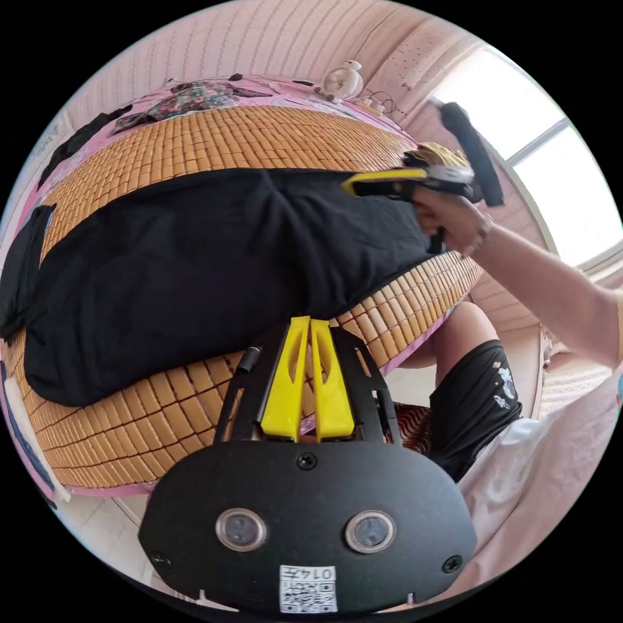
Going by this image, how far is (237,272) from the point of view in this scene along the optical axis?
7.79 inches

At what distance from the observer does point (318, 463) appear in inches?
1.74

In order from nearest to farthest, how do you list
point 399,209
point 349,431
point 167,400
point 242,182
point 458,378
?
point 349,431 → point 167,400 → point 242,182 → point 458,378 → point 399,209

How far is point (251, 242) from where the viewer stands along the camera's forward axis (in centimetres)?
21.0

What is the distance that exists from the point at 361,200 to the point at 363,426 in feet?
1.221

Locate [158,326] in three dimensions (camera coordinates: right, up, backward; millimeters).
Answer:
(-165, -9, -152)

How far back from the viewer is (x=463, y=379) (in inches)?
10.89

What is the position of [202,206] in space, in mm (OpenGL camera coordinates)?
(-155, 155, -196)

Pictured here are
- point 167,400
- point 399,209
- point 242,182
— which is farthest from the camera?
point 399,209

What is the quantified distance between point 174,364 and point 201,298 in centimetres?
7.8

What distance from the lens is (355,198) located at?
302 mm

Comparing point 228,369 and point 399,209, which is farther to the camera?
point 399,209

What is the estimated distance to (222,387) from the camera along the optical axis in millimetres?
172

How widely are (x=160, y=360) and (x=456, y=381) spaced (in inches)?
18.81

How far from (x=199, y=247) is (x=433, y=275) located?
0.416 metres

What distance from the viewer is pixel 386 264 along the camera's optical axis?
28.3cm

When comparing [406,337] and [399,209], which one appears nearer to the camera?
[406,337]

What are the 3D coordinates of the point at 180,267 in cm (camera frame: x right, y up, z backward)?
(-15.5, 5.8, -17.3)

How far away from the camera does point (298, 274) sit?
224mm

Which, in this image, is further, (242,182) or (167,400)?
(242,182)

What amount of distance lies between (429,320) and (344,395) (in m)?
0.301

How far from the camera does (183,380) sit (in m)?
0.159

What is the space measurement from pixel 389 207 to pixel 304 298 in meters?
0.296
